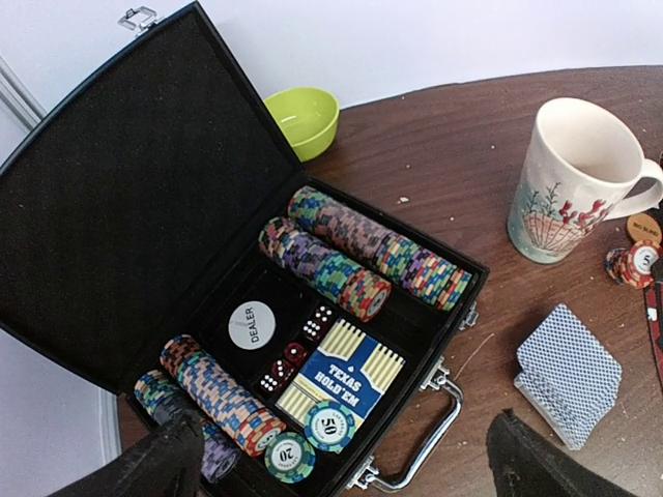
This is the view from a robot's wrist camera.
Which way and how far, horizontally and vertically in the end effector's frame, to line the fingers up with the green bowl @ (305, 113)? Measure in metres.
left 0.054 metres, up 0.079 metres
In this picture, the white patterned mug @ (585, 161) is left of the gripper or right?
right
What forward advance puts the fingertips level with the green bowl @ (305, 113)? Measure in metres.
0.396 metres
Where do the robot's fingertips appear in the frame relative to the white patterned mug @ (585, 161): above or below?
below
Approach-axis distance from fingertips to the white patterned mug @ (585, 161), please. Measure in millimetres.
204 millimetres
